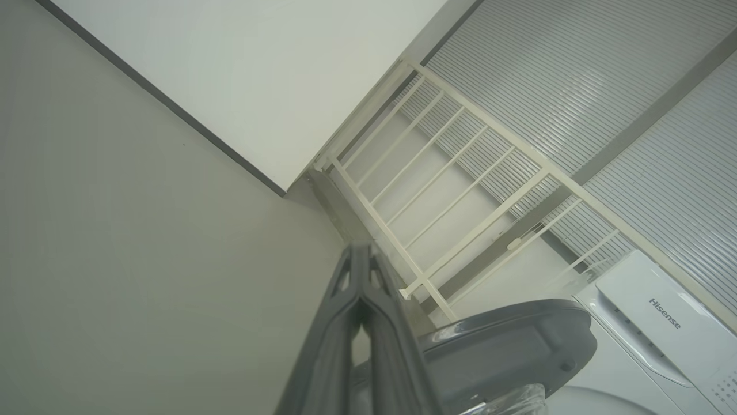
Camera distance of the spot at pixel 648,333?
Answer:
The spot at pixel 648,333 sits about 0.42 metres away.
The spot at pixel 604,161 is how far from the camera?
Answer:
1.30 metres, roughly.
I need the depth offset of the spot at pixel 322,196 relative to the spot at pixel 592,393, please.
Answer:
I'd say 1.45 metres.
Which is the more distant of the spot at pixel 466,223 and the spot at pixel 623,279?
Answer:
The spot at pixel 466,223 is farther.
